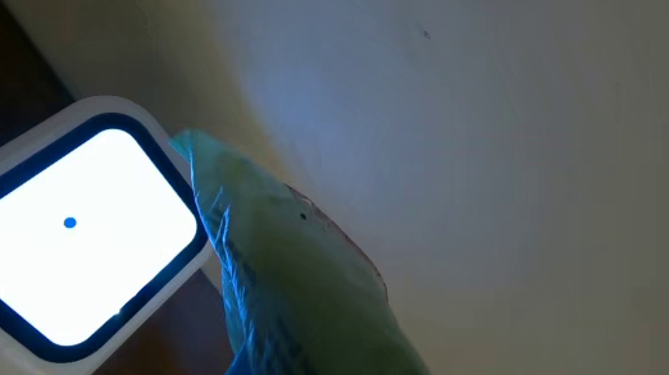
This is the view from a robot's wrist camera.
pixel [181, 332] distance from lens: 11.0 inches
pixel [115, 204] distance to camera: 6.8 inches
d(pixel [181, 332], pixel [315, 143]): 6.8 inches
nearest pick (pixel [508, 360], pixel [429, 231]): Pixel [429, 231]
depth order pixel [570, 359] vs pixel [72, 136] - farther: Pixel [570, 359]
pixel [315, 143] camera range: 7.9 inches
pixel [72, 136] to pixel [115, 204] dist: 1.3 inches
